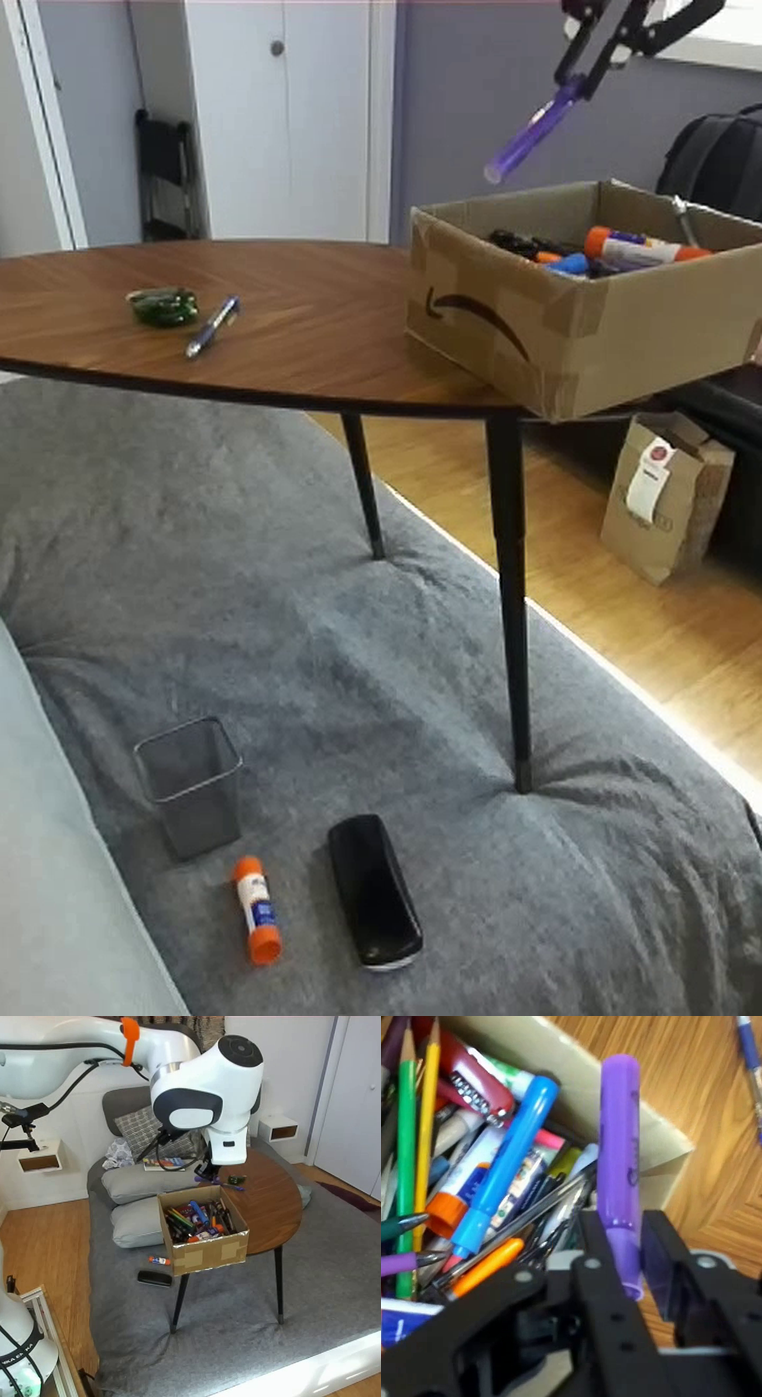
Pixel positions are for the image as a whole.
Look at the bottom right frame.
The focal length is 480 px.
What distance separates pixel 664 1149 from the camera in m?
0.306

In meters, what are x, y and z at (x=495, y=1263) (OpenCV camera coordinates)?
(-0.046, 0.034, 0.289)

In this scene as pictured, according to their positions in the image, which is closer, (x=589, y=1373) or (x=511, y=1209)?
(x=589, y=1373)

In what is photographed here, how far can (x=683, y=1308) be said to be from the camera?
5.14 inches

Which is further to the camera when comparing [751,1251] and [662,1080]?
[751,1251]

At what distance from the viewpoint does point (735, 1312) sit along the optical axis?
10.2 centimetres

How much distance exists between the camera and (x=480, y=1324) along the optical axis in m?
0.101

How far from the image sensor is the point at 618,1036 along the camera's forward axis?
0.399 metres

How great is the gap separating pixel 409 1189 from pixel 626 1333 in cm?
20.5

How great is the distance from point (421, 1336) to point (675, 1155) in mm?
236

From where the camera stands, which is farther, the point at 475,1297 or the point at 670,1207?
the point at 670,1207

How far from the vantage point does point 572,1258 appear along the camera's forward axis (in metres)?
0.144

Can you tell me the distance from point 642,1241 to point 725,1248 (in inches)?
11.80

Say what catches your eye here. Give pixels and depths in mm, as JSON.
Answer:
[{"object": "purple marker", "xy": [619, 1143], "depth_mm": 187}, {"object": "blue-purple pen", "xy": [752, 1068], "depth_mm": 451}]

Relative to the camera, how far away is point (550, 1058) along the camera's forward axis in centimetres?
28.7

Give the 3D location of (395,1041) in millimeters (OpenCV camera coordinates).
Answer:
(-102, -96, 271)

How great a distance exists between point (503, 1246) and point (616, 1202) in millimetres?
133

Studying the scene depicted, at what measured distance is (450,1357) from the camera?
0.091m
